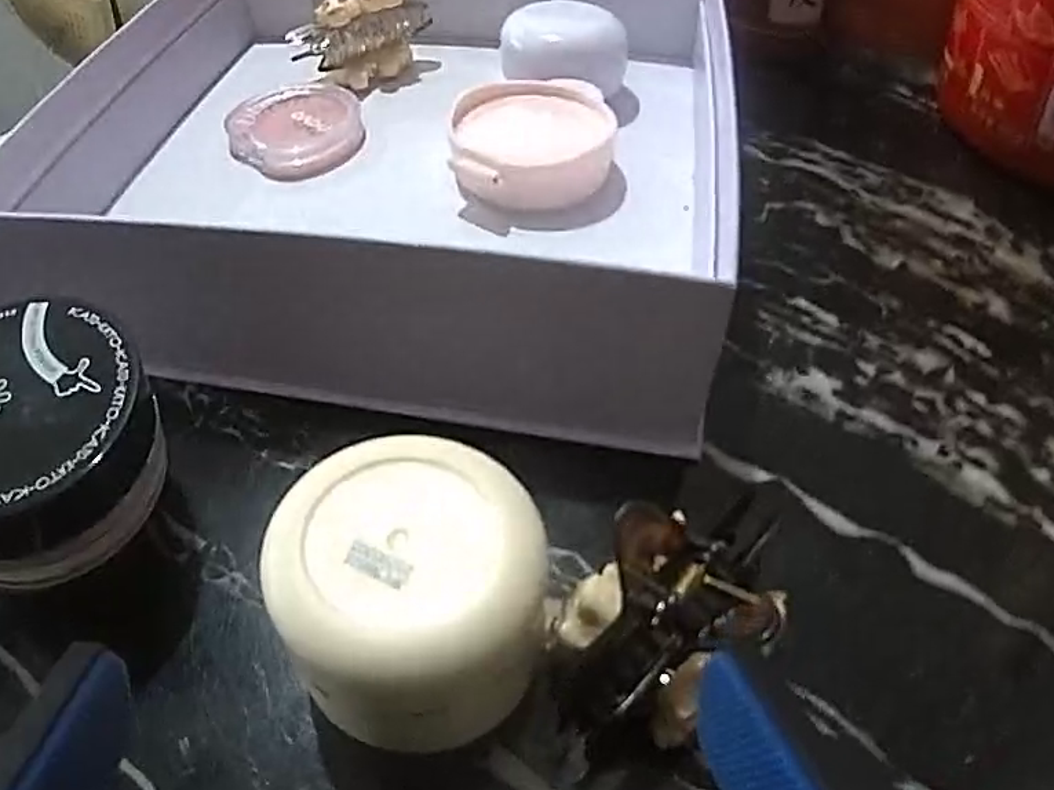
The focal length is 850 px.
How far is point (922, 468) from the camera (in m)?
0.203
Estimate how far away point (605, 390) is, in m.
0.203
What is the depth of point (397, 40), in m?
0.337
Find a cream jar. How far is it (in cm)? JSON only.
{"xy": [405, 592], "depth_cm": 14.3}
